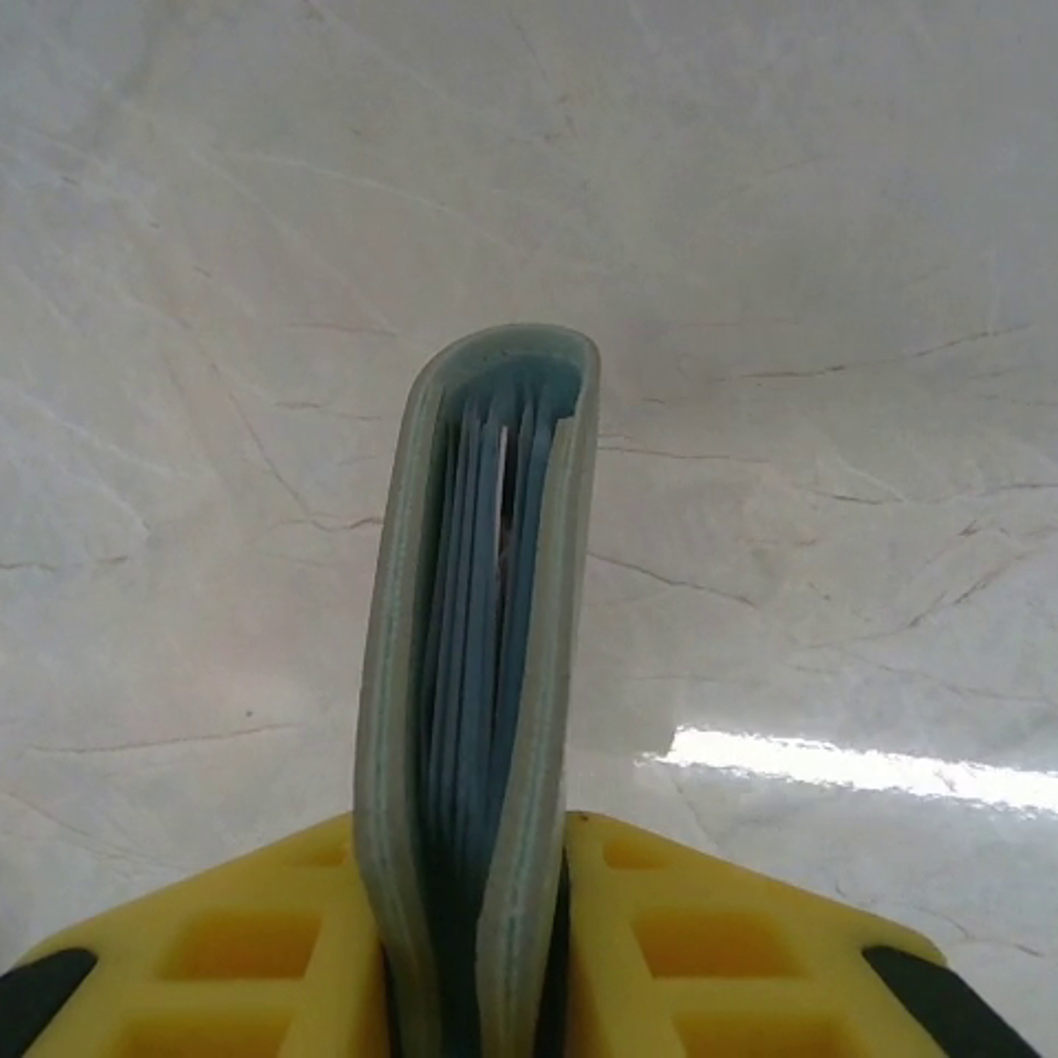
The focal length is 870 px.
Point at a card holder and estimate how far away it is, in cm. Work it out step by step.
Location: (461, 739)
Edge pixels: (361, 682), (568, 698)
Apparent span = √((568 - 361)² + (698 - 682)²) = 208 px
Actual span ≈ 1.8 cm
Distance from the camera = focal length · actual span / apparent span = 870 · 1.8 / 208 = 7.5 cm
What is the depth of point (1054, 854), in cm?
15.4
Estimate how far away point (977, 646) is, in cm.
15.0
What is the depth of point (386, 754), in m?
0.073
